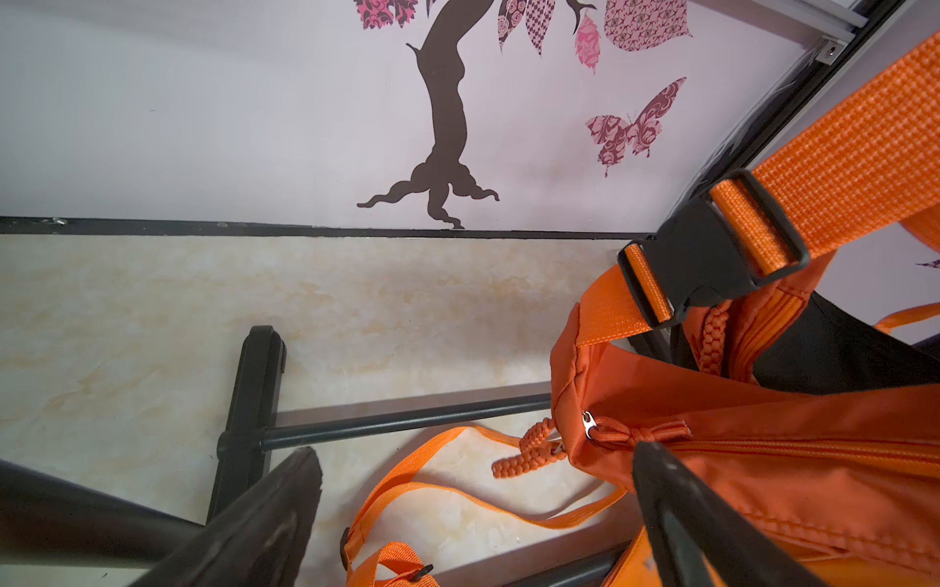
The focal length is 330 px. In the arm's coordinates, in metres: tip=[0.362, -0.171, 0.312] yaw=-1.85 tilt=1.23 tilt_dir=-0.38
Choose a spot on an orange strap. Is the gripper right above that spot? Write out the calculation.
Orange strap: pixel (853, 176)
Going straight down, the gripper lands at: (396, 555)
Gap right in the picture ≈ 0.108 m
Gap up in the picture ≈ 0.069 m
Picture right, in the arm's axes = (cos(yaw), sin(yaw)) = (cos(-1.85), sin(-1.85)) = (-0.276, -0.961)
Picture up, in the arm's axes = (-sin(yaw), cos(yaw)) = (0.961, -0.276)
Move = gap right * picture right + gap up * picture up = 0.108 * (-0.276, -0.961) + 0.069 * (0.961, -0.276) = (0.037, -0.123) m
New position = tip + move = (0.362, -0.171) + (0.037, -0.123) = (0.399, -0.294) m
Distance to move = sqrt(0.037^2 + (-0.123)^2) = 0.128 m
Lined up (within 0.02 m)? 0.128 >= 0.02, so no
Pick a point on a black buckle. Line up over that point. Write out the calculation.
Black buckle: pixel (696, 258)
Going straight down, the gripper lands at: (396, 555)
Gap right in the picture ≈ 0.091 m
Gap up in the picture ≈ 0.075 m
Picture right, in the arm's axes = (cos(yaw), sin(yaw)) = (cos(-1.85), sin(-1.85)) = (-0.276, -0.961)
Picture up, in the arm's axes = (-sin(yaw), cos(yaw)) = (0.961, -0.276)
Move = gap right * picture right + gap up * picture up = 0.091 * (-0.276, -0.961) + 0.075 * (0.961, -0.276) = (0.047, -0.108) m
New position = tip + move = (0.362, -0.171) + (0.047, -0.108) = (0.409, -0.279) m
Distance to move = sqrt(0.047^2 + (-0.108)^2) = 0.118 m
Lined up before the move (within 0.02 m)? 0.118 >= 0.02, so no
